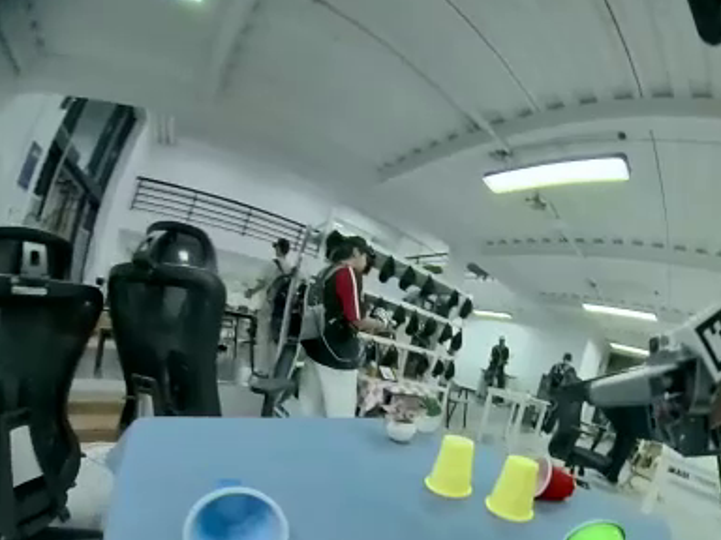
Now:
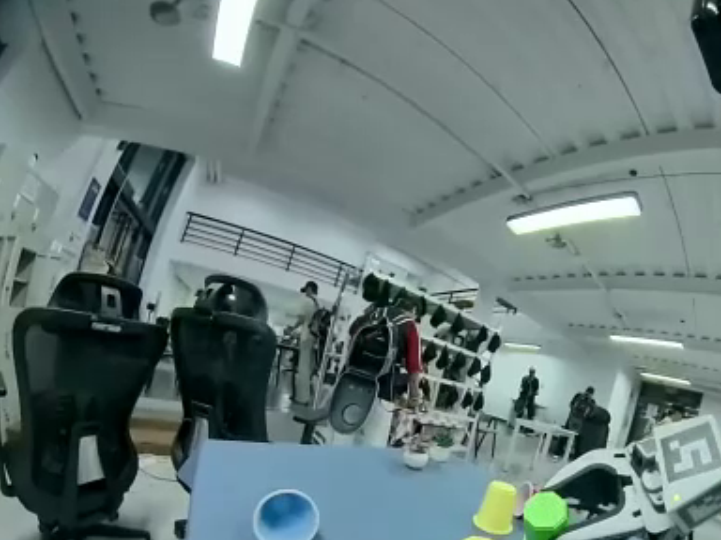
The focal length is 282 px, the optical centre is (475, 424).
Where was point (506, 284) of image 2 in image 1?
[478, 248]
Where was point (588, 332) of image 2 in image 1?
[561, 301]
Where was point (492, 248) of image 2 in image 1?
[466, 208]
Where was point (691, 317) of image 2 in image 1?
[666, 290]
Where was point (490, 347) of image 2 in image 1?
[462, 313]
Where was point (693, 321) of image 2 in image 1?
[667, 294]
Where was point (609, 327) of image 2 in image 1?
[582, 296]
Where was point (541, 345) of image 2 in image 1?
[512, 314]
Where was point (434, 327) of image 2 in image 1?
[403, 289]
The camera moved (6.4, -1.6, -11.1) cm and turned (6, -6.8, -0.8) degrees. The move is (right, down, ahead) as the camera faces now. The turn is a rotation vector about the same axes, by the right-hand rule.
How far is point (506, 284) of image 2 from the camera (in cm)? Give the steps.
In image 1: (478, 248)
Lens distortion: too large to triangulate
Depth ≈ 426.5 cm
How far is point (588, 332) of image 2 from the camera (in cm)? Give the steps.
In image 1: (561, 301)
Lens distortion: too large to triangulate
Depth ≈ 466.0 cm
